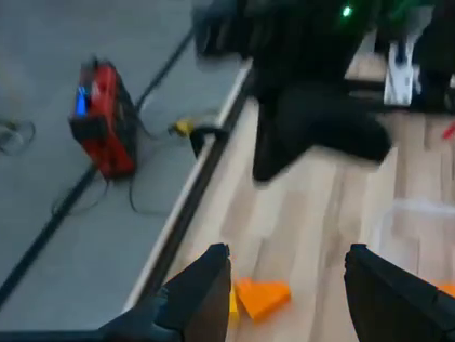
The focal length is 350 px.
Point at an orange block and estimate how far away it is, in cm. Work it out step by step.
Pixel: (265, 297)
Endpoints: (243, 305), (277, 283)
Span in pixels = √((277 - 243)² + (305 - 283)²) = 40 px
Real span ≈ 5.4 cm
Depth = focal length · real span / span in pixels = 350 · 5.4 / 40 = 47.3 cm
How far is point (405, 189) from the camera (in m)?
0.578
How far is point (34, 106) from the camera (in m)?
2.317
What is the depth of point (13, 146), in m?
2.099
